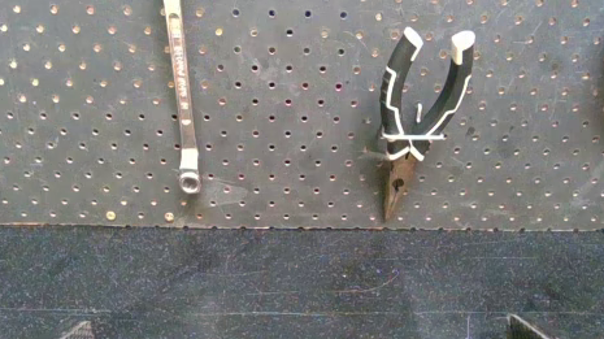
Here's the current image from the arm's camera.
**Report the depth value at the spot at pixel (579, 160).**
14.4in

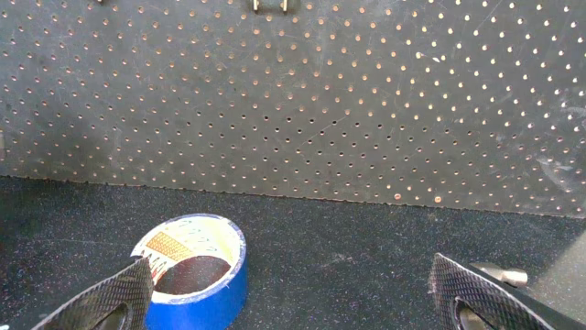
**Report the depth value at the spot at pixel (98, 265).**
10.9in

